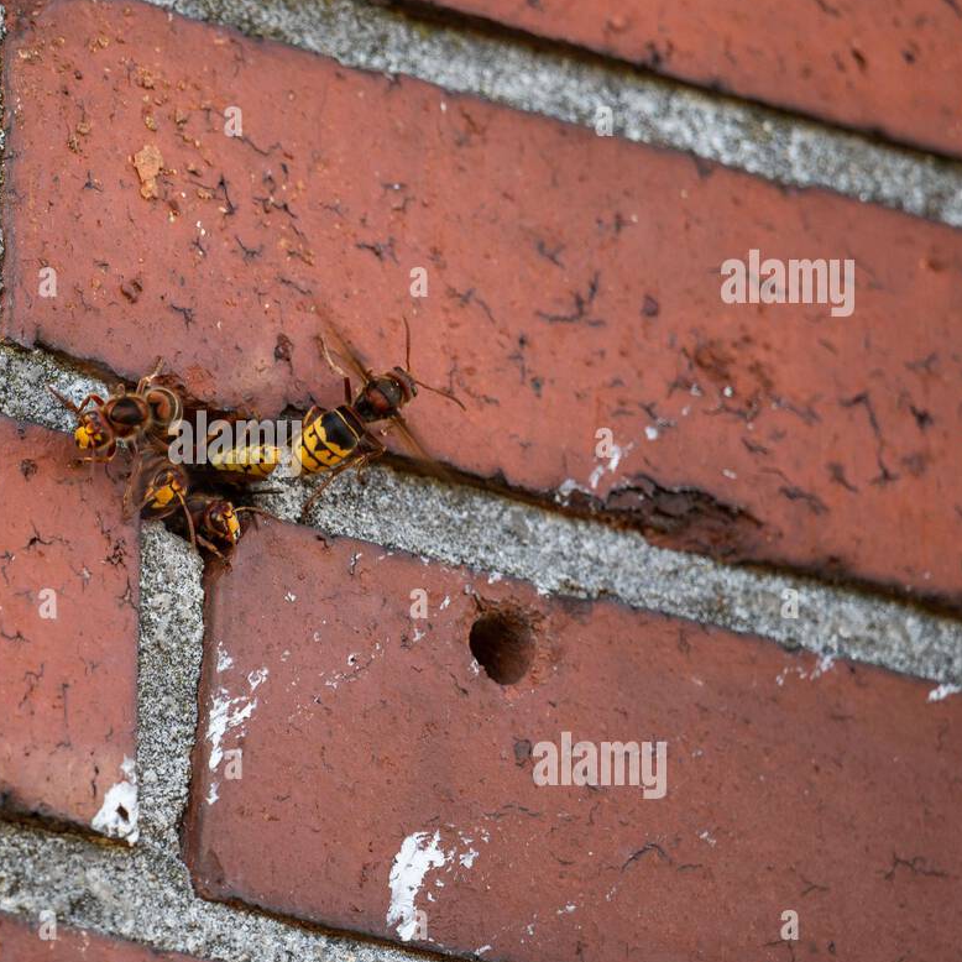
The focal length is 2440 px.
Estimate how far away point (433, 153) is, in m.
0.457
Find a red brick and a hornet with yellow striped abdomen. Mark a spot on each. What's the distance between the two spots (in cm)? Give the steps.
Red brick: at (59, 953), depth ~ 42.5 cm
Hornet with yellow striped abdomen: at (357, 414), depth ~ 43.3 cm
Gap in the image plane ~ 10.8 cm
Depth gap = 43.3 - 42.5 = 0.8 cm
Distance = sqrt(gap in the image plane**2 + depth gap**2) = sqrt(10.8**2 + 0.8**2) = 10.8 cm
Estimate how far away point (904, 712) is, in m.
0.468
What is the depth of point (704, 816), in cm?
45.5
